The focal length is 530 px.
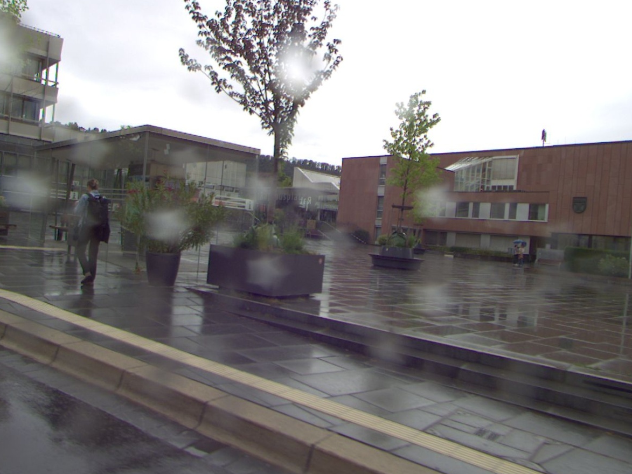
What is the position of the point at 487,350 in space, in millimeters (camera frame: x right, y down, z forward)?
(2036, 1305, 6450)

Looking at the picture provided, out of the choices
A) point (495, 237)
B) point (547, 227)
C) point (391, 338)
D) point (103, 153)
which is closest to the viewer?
point (391, 338)

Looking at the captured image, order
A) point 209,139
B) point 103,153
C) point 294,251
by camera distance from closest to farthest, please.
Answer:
1. point 294,251
2. point 209,139
3. point 103,153

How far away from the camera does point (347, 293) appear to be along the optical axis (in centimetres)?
1113

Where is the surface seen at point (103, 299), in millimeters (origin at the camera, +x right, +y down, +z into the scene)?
(-3064, 873, 7512)

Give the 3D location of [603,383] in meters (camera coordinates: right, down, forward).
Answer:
(2.94, 1.44, 5.60)

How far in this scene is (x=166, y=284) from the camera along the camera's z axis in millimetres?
8958

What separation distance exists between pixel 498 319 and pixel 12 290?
7798mm

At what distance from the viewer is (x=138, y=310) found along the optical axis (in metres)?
7.27

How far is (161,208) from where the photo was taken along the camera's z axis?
8.47m

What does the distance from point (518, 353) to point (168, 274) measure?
18.2ft

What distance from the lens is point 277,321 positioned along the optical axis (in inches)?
308

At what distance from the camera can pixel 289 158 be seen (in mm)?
9579

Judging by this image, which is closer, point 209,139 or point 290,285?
point 290,285

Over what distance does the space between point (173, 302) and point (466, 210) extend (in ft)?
184

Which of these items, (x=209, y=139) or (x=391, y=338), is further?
(x=209, y=139)

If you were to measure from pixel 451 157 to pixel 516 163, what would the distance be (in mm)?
9138

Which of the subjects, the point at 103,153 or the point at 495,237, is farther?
the point at 495,237

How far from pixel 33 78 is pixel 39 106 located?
239 centimetres

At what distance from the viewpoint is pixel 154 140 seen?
11340 mm

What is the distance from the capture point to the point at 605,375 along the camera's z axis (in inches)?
231

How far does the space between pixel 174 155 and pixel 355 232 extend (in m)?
47.6

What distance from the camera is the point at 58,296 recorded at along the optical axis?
24.2ft
